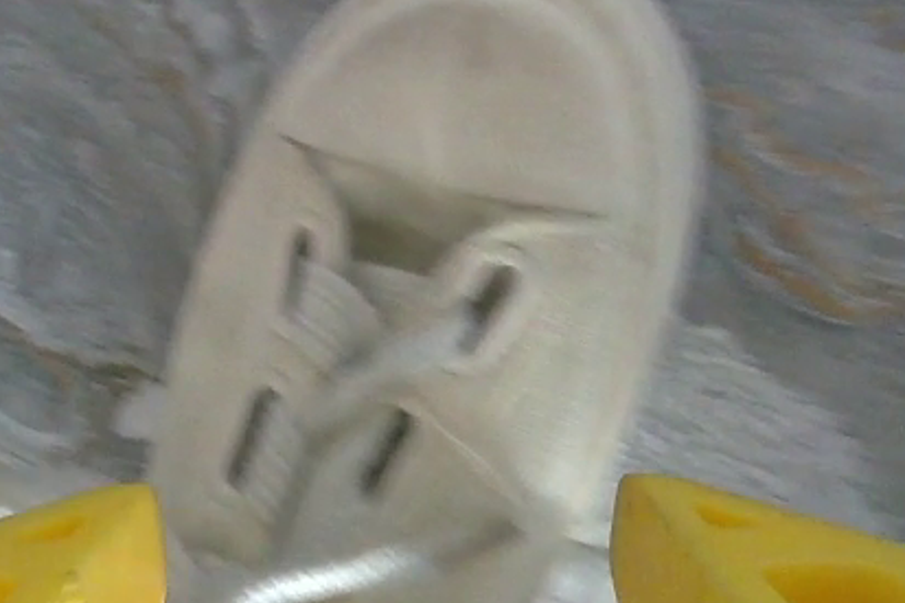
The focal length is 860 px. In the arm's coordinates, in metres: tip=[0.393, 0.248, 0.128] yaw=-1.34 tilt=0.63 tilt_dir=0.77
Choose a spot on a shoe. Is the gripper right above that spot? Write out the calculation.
Shoe: at (432, 290)
Spot straight below the gripper: (501, 431)
Error right in the picture: about -0.011 m
Error up in the picture: about 0.024 m
Picture right, in the arm's axes = (cos(yaw), sin(yaw)) = (cos(-1.34), sin(-1.34)) = (0.229, -0.973)
Picture up, in the arm's axes = (-sin(yaw), cos(yaw)) = (0.973, 0.229)
Move = error right * picture right + error up * picture up = -0.011 * (0.229, -0.973) + 0.024 * (0.973, 0.229) = (0.021, 0.016) m
New position = tip + move = (0.393, 0.248) + (0.021, 0.016) = (0.414, 0.264) m
Length of the move = sqrt(0.021^2 + 0.016^2) = 0.026 m
Lined up (within 0.02 m)? 0.026 >= 0.02, so no
